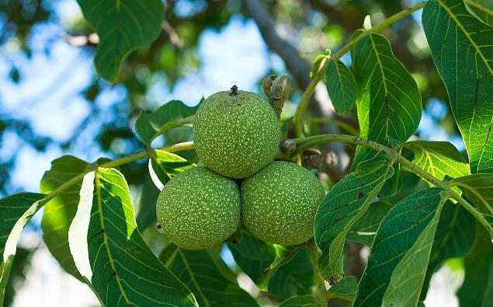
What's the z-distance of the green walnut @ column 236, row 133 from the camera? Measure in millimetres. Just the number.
498
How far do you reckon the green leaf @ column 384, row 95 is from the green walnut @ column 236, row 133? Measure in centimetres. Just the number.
10.7
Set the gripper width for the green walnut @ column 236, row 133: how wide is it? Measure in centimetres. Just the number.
4.5
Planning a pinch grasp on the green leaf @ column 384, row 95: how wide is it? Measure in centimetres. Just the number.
3.6
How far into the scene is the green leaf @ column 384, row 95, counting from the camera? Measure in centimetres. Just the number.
55.9
